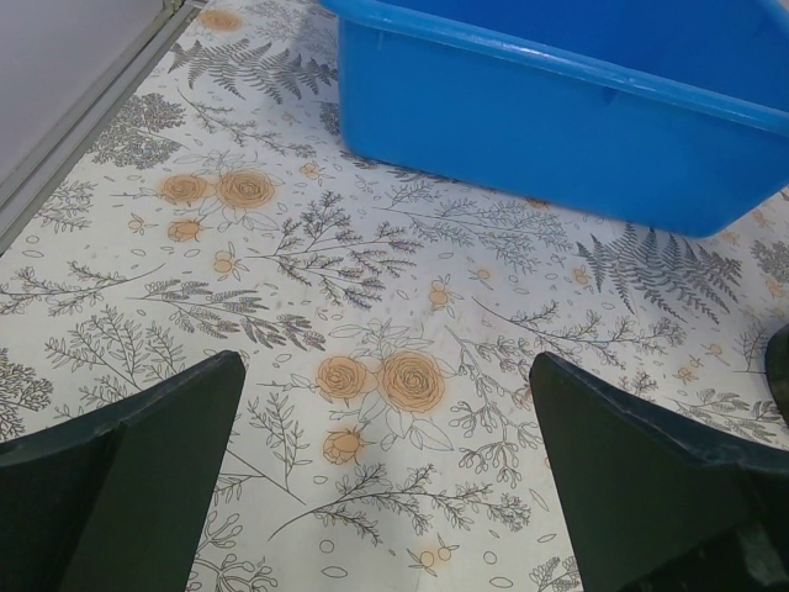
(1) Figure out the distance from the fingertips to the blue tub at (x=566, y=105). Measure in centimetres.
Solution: 24.1
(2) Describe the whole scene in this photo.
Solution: A blue plastic tub sits on a pale surface printed with grey plant drawings and orange flowers. Two dark gripper fingers reach in from the lower corners, and part of a dark rounded object shows at the right edge. A light grey strip runs along the upper left.
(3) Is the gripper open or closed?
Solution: The gripper is open, with a wide gap between its fingers.
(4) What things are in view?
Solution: A blue tub, a floral-patterned surface, two dark gripper fingers, a light grey strip and part of a dark rounded object are in view.
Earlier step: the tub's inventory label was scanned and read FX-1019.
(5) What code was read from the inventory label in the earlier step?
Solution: FX-1019
